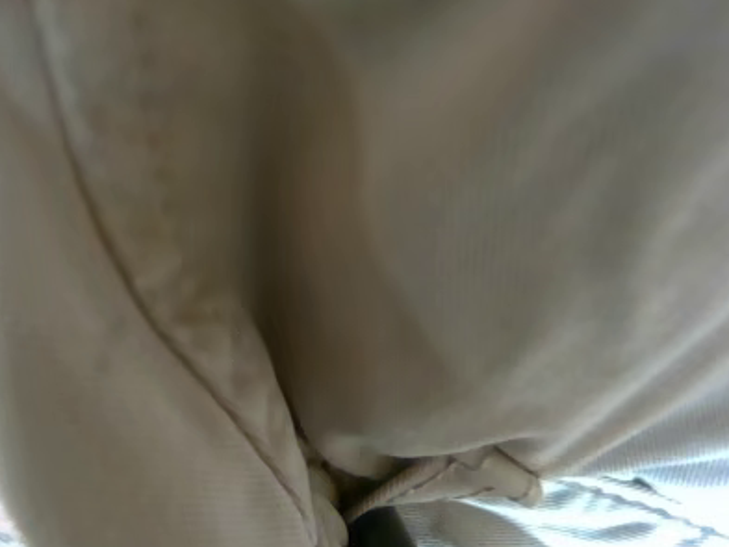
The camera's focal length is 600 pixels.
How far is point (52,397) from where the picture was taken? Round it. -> 8 centimeters
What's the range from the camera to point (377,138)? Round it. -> 8 centimeters
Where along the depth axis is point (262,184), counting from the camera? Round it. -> 8 centimeters
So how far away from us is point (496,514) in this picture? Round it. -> 12 centimeters
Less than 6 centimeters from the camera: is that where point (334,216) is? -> no
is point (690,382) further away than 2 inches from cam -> yes
